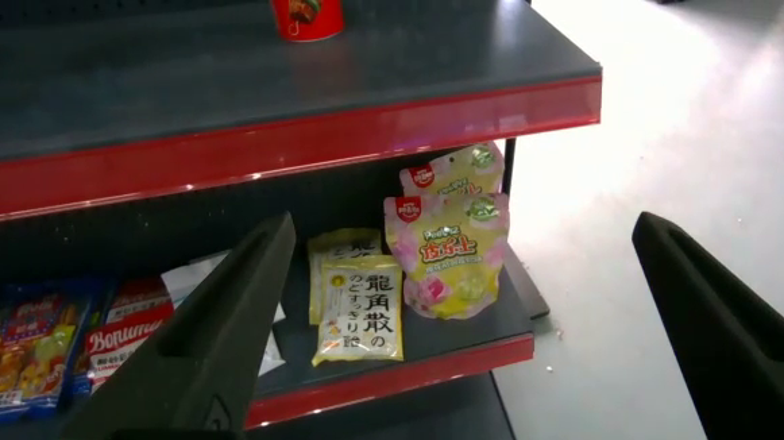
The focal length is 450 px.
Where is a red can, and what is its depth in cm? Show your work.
Pixel: (311, 20)
Opposite edges: (277, 20), (343, 20)
Span in the image = 343 - 277 = 66 px
Real span ~ 6.3 cm
Depth = focal length * real span / span in the image = 450 * 6.3 / 66 = 43.0 cm
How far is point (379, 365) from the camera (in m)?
0.652
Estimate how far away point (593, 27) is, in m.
2.674
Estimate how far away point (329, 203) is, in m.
0.797
